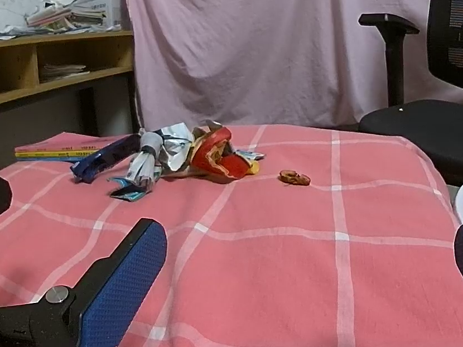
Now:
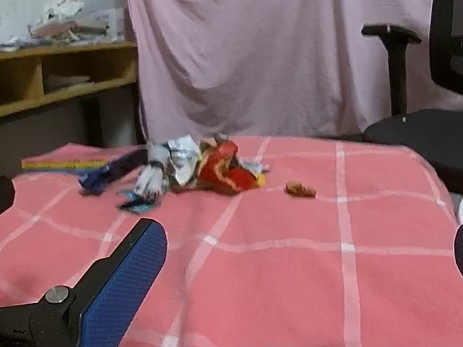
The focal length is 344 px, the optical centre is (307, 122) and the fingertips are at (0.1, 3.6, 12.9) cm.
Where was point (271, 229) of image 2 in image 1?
[264, 217]
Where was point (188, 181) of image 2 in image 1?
[180, 167]
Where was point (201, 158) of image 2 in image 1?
[194, 144]
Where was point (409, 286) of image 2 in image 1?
[407, 285]
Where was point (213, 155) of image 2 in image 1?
[206, 141]
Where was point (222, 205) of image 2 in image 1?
[215, 193]
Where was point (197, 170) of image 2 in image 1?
[189, 157]
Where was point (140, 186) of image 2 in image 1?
[132, 172]
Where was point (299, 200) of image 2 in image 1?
[293, 188]
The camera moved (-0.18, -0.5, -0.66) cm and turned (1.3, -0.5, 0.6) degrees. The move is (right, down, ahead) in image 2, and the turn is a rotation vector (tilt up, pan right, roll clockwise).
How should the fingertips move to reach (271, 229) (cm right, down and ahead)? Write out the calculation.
In image 1: (264, 217)
Lens distortion: small
Without the rotation = (264, 217) rotated by (-1.3, 0.5, -0.6) degrees = (268, 226)
Shift in x = 268 - 271 = -3 px, too small to triangulate
Depth by eye ~ 27.4 cm
Right of the camera ~ -2.9 cm
Down from the camera ~ 8.9 cm
Offset = (right, down, depth) - fingertips = (-2.9, 8.9, 27.4) - (0.1, 3.6, 12.9) = (-3.0, 5.3, 14.5) cm
If I closed now, would that point be between the fingertips? no
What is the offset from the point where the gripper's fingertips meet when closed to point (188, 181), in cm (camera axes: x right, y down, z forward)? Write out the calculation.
In image 1: (180, 167)
Lens distortion: small
Without the rotation = (180, 167) rotated by (-1.3, 0.5, -0.6) degrees = (184, 176)
Shift in y = 176 - 181 = -5 px, too small to triangulate
Depth by eye ~ 34.8 cm
Right of the camera ~ -12.7 cm
Down from the camera ~ 6.2 cm
Offset = (right, down, depth) - fingertips = (-12.7, 6.2, 34.8) - (0.1, 3.6, 12.9) = (-12.8, 2.6, 21.9) cm
If I closed now, would that point be between the fingertips? no
